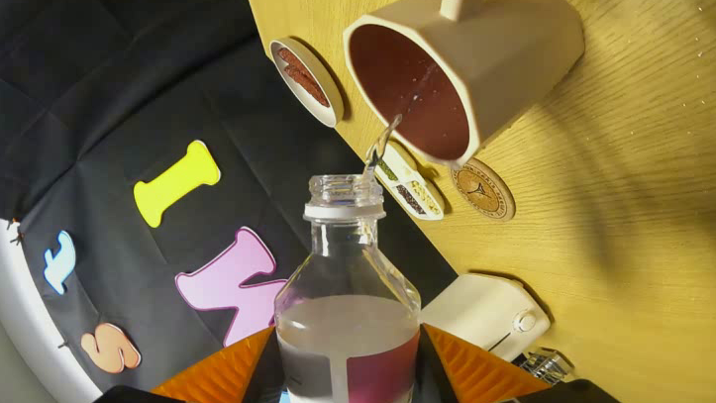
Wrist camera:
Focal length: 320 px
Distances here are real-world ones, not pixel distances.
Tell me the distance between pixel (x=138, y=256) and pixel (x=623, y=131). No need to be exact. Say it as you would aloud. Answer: one thousand sixty millimetres
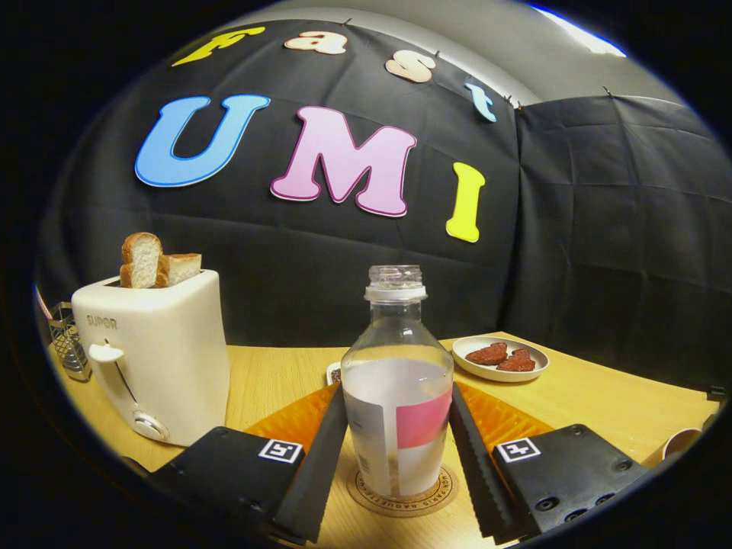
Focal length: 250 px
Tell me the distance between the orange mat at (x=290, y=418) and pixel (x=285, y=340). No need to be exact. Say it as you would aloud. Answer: four hundred thirty-four millimetres
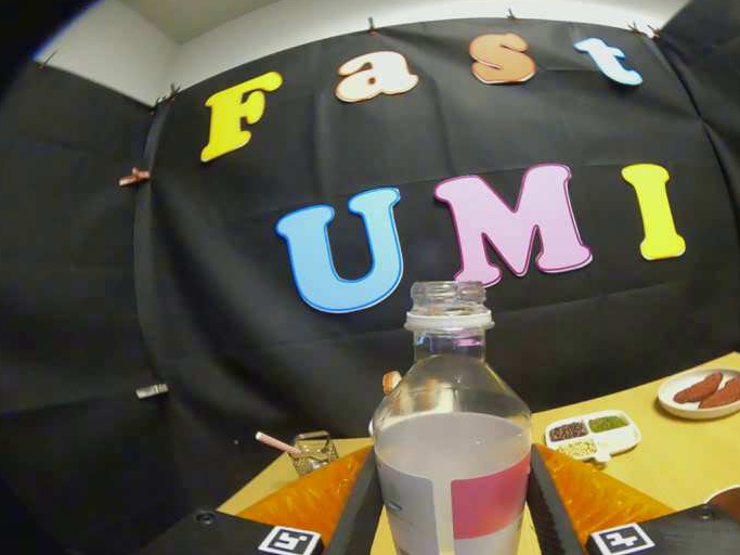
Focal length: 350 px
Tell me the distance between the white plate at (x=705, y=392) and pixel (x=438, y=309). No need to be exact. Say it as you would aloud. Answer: six hundred seventy-two millimetres
